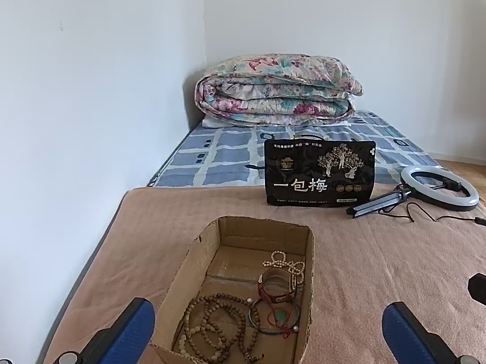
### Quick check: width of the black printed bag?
I'd estimate 5.7 in.

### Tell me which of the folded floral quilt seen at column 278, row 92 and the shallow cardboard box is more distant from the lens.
That's the folded floral quilt.

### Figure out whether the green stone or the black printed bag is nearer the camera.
The green stone is nearer the lens.

